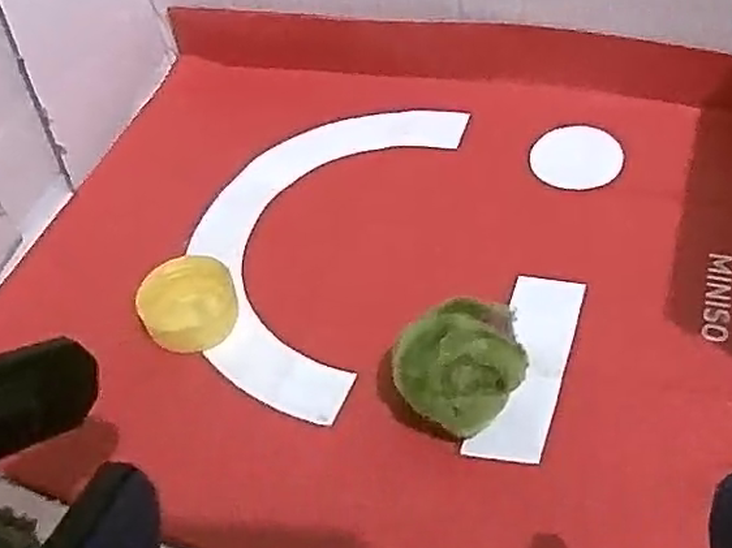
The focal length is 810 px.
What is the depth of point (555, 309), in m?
0.23
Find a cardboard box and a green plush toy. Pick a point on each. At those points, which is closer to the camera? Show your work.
Cardboard box: at (209, 14), depth ≈ 31.5 cm
Green plush toy: at (461, 361), depth ≈ 19.1 cm
Comparison: 19.1 < 31.5
Closer: green plush toy
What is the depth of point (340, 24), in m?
0.30
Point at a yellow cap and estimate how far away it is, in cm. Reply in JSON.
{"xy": [186, 302], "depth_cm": 22.9}
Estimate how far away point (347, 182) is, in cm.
27.7
